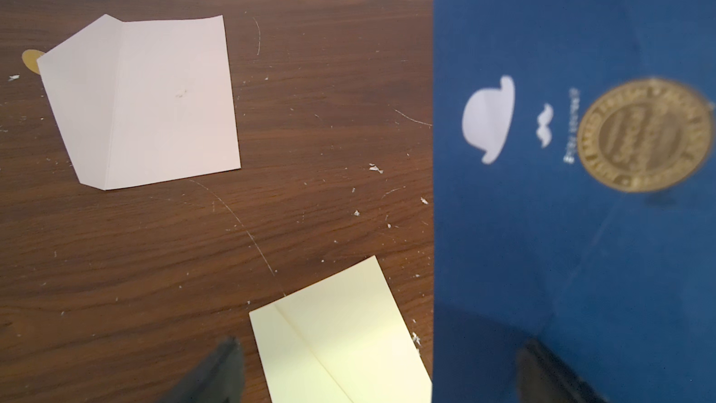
If I crop a thin strip at a time from the left side, which of the cream envelope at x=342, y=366 or the gold seal stays in the picture longer? Return JSON.
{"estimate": "the gold seal"}
To approach the cream envelope from the side away from the gold seal, do I come in from the left or right, in the camera view? Return JSON.
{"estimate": "left"}
Which direction should the gold seal be pushed, away from the camera or toward the camera, so it ends up the same distance from the lens as the cream envelope? Return JSON.
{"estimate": "away from the camera"}
A rangefinder aimed at the cream envelope accidentally measured the gold seal instead. Is the resulting reading for the cream envelope too high or too low? Return JSON.
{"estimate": "too low"}
